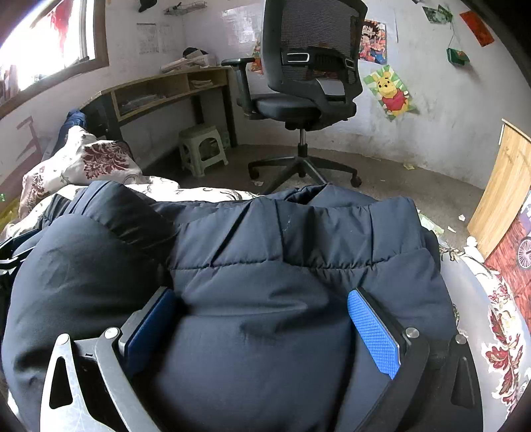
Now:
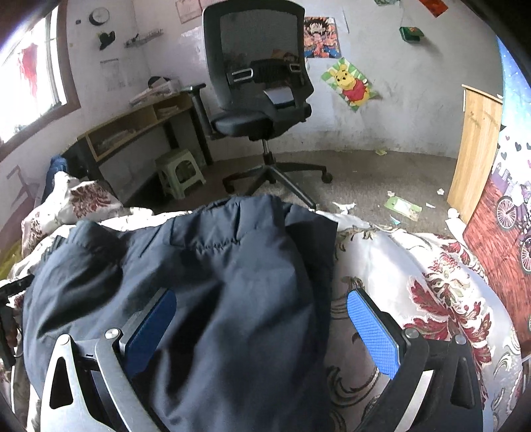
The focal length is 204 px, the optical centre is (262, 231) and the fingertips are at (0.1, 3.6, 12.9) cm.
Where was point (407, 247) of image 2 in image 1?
[475, 273]
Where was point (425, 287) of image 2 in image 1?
[495, 317]
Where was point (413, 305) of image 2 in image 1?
[491, 334]
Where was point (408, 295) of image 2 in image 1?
[488, 324]
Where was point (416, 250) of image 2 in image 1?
[480, 277]
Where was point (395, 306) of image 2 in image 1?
[480, 333]
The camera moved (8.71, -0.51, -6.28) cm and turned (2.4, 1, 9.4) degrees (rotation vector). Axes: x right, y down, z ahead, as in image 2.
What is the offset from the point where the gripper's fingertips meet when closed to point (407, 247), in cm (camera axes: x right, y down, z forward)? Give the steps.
In image 1: (475, 273)
Lens distortion: too large to triangulate
Depth by eye: about 20.4 cm
Right of the camera: about 17.8 cm
Down from the camera: about 2.0 cm
From the fingertips = (right, down, depth) - fingertips = (17.8, 2.0, 20.4) - (0.1, 3.6, 12.9) = (17.7, -1.6, 7.5) cm
Between the fingers? no
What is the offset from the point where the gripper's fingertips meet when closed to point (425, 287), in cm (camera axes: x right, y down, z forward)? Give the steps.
In image 1: (495, 317)
Lens distortion: too large to triangulate
Depth by eye: about 14.6 cm
Right of the camera: about 16.0 cm
Down from the camera: about 5.5 cm
From the fingertips = (right, down, depth) - fingertips = (16.0, 5.5, 14.6) - (0.1, 3.6, 12.9) = (15.9, 1.9, 1.7) cm
Between the fingers? no
